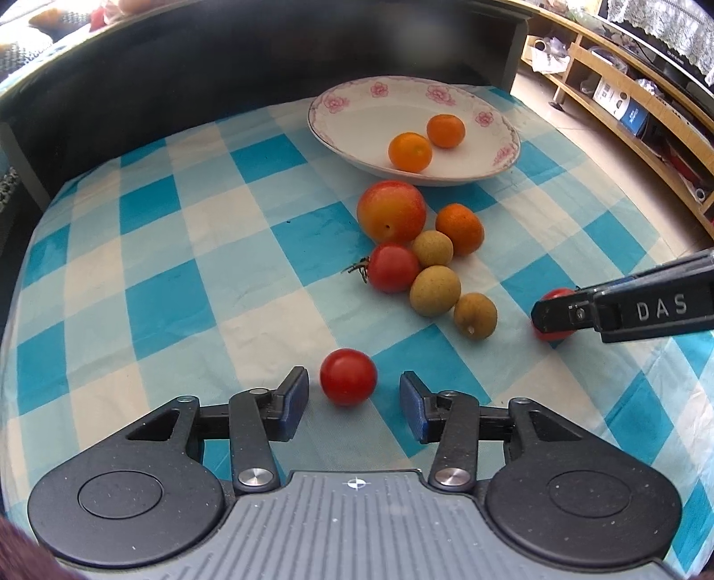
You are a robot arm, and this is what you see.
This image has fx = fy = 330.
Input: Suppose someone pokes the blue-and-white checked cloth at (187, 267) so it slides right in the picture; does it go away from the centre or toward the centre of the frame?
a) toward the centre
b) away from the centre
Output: a) toward the centre
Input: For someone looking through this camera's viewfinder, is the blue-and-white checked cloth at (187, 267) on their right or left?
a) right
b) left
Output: b) left
